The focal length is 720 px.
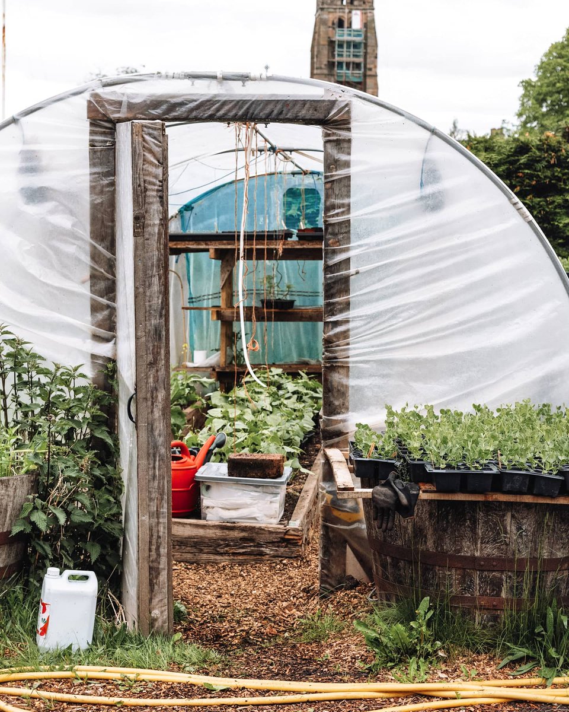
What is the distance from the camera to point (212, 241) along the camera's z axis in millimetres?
7418

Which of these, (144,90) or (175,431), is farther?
(175,431)

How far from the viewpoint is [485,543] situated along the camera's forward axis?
299 cm

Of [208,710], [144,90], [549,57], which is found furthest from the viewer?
[549,57]

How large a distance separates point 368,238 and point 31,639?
2.60 m

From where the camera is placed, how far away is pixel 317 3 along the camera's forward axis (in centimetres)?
1275

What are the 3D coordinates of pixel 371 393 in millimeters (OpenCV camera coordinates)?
(490, 211, 4043)

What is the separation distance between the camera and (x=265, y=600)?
4.18 metres

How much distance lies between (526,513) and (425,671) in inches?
29.9

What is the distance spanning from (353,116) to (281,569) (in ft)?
9.09

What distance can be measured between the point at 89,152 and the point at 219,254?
152 inches

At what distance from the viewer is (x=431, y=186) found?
3.99 meters

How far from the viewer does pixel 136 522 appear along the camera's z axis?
327 cm

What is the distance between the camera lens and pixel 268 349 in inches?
367

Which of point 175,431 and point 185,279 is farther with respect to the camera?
point 185,279

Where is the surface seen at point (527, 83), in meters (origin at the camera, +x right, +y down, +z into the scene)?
(7.01, -7.84, 20.78)

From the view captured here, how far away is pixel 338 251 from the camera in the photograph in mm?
3996

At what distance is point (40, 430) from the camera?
3.51 meters

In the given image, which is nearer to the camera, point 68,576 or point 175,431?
point 68,576

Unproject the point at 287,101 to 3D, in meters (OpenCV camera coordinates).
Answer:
(0.02, -1.35, 3.83)

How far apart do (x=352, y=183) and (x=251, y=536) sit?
7.58 feet

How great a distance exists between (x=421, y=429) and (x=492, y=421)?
36 centimetres

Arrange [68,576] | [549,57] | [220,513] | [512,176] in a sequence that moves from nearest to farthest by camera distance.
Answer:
[68,576]
[220,513]
[512,176]
[549,57]
